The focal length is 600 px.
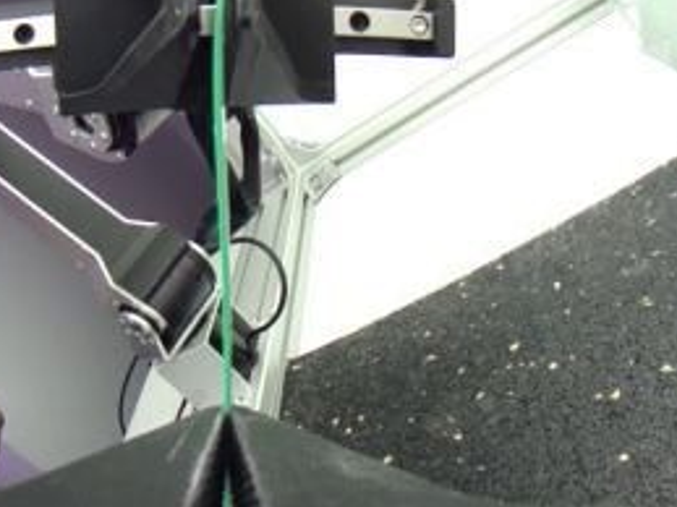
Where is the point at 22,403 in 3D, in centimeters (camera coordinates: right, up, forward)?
(-77.9, -38.1, 129.9)

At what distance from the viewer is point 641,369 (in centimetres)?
29.1

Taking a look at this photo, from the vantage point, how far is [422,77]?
756 mm

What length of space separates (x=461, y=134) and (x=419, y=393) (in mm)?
368

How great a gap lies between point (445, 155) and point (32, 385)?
121.9 cm

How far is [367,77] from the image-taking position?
0.76 metres

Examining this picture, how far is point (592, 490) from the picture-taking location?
25.8 centimetres

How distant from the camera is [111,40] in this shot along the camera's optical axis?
0.473ft

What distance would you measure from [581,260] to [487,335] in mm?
84

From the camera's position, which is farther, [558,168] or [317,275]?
[317,275]

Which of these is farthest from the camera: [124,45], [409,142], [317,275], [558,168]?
[409,142]

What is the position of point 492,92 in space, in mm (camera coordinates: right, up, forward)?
(194, 195, 699)

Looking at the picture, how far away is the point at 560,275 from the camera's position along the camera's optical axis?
386 millimetres

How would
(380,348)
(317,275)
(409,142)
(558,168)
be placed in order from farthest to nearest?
(409,142), (317,275), (558,168), (380,348)

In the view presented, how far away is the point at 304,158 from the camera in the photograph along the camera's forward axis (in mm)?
791

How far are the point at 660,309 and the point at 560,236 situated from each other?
0.12 metres

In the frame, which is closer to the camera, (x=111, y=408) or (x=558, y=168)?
(x=558, y=168)

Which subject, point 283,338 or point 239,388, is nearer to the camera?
point 239,388

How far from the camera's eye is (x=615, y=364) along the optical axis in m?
0.31

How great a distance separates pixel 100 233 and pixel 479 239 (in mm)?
307

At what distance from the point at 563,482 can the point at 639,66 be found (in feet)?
1.45

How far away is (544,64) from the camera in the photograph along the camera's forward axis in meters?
0.67

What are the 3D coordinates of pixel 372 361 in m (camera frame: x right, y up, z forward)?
(0.026, -0.081, 0.440)
